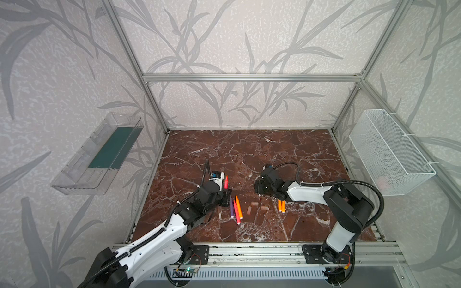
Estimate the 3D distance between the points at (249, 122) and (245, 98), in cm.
19.6
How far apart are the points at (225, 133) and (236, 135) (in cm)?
8.1
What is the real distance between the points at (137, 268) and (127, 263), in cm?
4.5
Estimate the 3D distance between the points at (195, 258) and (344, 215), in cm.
60.8
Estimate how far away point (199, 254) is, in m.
0.748
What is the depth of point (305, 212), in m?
0.874
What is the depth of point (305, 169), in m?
1.034
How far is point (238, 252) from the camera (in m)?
0.766
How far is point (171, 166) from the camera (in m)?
1.052
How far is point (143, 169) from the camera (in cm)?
101.8
